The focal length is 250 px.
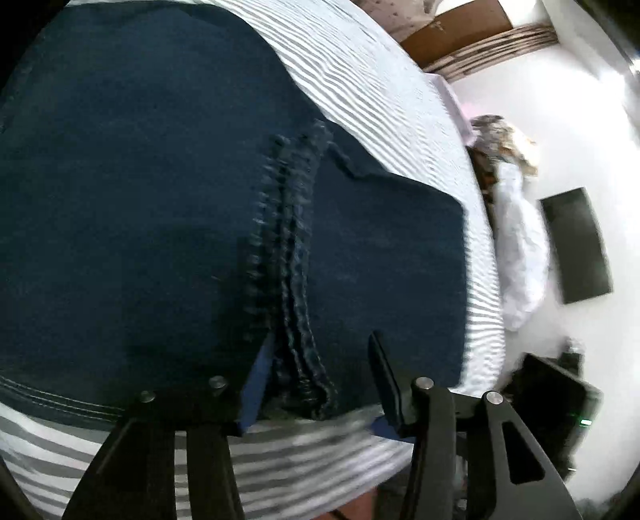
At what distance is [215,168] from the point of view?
11.3cm

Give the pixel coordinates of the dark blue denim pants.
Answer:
[159,208]

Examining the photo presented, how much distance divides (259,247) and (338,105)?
193 millimetres

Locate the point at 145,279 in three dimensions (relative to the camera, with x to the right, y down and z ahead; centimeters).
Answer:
(-7.2, 0.4, 8.3)

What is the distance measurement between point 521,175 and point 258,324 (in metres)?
2.35

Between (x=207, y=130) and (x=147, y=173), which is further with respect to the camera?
(x=207, y=130)

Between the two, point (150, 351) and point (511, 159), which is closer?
point (150, 351)

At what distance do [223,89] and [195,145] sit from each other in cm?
5.2

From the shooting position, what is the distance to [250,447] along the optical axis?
10.3 cm

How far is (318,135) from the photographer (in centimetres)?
16.7

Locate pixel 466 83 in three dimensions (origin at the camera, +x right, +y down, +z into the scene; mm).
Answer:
(2002, -2553, 2190)

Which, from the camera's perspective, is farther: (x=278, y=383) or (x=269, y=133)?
(x=269, y=133)

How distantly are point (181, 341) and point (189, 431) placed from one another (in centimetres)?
5.0

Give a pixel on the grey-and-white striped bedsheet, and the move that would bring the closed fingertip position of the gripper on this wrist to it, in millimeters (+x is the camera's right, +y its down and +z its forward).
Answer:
[360,96], offset (52, -259, 129)

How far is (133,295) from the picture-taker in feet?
0.26

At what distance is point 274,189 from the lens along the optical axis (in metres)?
0.14

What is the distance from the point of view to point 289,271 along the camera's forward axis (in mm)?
124

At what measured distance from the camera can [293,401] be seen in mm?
115

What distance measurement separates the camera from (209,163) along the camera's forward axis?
0.11m
